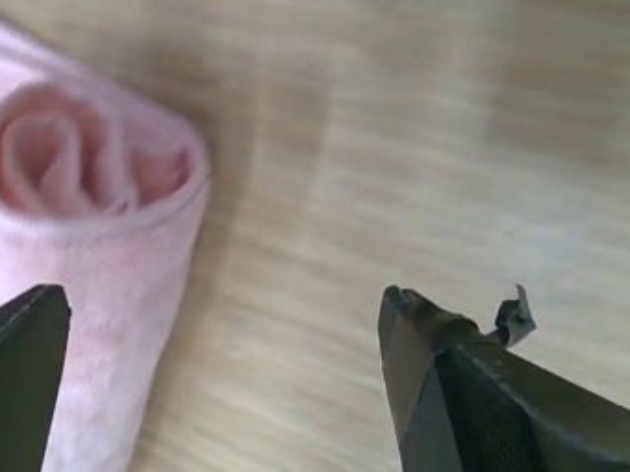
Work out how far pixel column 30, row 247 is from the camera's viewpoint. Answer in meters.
I'd estimate 0.194 meters.
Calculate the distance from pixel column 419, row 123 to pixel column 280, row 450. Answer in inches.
About 5.5 inches apart.
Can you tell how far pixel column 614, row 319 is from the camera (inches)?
Estimated at 7.7 inches.
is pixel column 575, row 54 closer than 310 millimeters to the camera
Yes.
